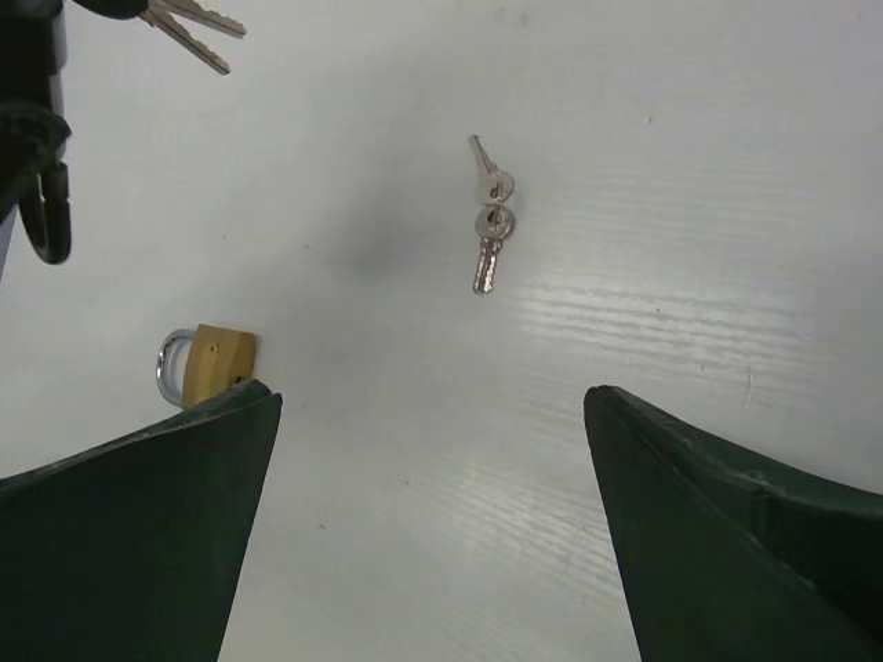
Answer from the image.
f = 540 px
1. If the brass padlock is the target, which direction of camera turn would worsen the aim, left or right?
right
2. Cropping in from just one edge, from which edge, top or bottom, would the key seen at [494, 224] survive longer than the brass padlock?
bottom
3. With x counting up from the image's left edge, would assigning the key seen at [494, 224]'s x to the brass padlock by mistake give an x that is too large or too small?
too large
